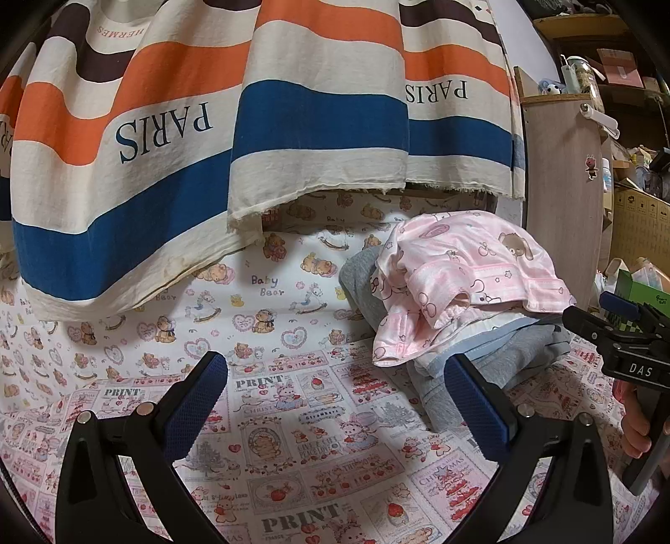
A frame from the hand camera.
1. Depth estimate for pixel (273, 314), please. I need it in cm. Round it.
31
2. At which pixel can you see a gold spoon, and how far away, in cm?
not in view
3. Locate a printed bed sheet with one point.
(293, 440)
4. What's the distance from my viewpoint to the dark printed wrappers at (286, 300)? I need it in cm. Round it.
not in this picture
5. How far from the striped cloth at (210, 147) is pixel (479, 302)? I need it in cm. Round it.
30
